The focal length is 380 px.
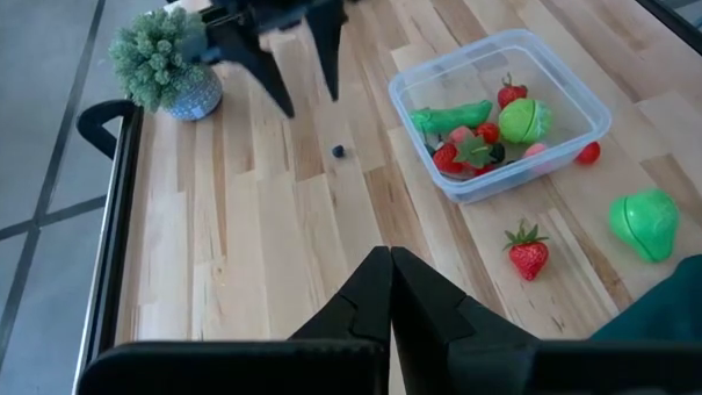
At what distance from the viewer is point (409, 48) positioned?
1.780ft

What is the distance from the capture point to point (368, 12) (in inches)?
24.14

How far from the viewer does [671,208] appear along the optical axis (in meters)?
0.301

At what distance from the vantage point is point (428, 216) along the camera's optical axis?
39.6 centimetres

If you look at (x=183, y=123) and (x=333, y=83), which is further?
(x=183, y=123)

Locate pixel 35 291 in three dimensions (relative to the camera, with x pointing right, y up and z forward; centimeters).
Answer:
(-141.2, -41.9, 170.1)

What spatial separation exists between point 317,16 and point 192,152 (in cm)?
30.8

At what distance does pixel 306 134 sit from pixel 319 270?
0.194m

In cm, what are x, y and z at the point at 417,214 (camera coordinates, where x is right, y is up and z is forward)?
(7.1, -1.8, 40.2)

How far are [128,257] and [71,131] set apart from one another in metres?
2.333

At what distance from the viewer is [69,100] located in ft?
8.117

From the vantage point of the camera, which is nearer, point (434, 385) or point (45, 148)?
point (434, 385)

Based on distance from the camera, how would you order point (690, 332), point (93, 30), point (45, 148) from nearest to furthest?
point (690, 332)
point (45, 148)
point (93, 30)

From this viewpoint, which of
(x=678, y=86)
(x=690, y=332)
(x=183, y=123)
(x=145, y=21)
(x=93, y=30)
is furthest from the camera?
(x=93, y=30)

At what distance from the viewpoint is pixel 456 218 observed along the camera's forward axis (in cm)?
38.7

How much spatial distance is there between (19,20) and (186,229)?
425.0 cm

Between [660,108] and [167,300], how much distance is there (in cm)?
58.2

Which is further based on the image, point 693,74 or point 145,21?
point 145,21

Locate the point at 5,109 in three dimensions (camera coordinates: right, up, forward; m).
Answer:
(-2.360, 0.598, 2.619)

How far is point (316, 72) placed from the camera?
1.856 feet

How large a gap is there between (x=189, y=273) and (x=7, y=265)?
6.674ft

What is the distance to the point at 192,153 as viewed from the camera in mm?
544

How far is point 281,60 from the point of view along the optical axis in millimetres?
604
